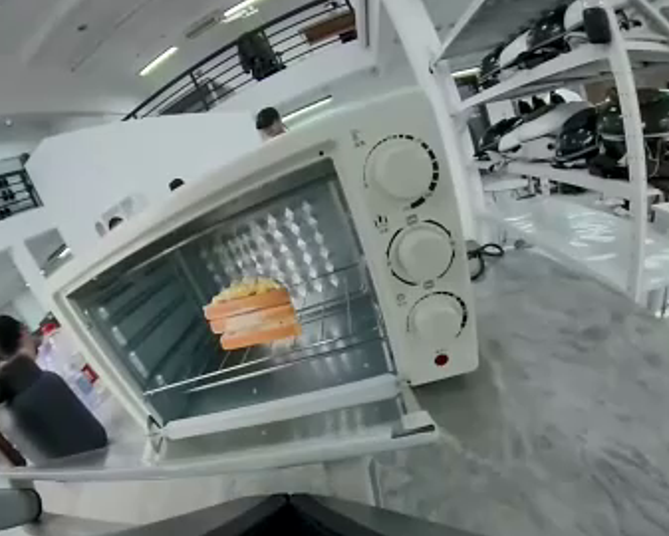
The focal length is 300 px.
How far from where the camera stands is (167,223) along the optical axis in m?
0.236

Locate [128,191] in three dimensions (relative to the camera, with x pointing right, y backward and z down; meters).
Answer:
(-2.631, -3.443, -1.128)

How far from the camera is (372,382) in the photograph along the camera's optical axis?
295mm

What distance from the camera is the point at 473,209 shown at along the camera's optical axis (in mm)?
2849

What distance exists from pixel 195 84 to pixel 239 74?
753 mm

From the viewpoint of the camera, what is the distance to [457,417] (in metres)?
0.251

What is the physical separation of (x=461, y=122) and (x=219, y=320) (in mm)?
2930

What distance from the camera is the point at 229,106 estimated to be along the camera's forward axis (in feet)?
15.177

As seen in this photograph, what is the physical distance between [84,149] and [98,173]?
0.424 m

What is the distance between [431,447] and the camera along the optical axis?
228mm

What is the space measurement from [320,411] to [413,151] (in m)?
0.261

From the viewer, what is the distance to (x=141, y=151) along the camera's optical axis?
337.0 cm

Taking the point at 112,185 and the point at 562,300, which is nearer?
the point at 562,300

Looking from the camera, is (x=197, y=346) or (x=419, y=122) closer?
(x=419, y=122)

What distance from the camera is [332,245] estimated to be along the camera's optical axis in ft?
1.622

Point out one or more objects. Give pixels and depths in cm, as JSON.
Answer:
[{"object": "food", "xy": [253, 316], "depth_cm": 31.6}]

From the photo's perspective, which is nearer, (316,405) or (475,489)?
(475,489)

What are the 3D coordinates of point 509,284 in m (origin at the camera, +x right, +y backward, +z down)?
(0.280, -0.459, 0.017)
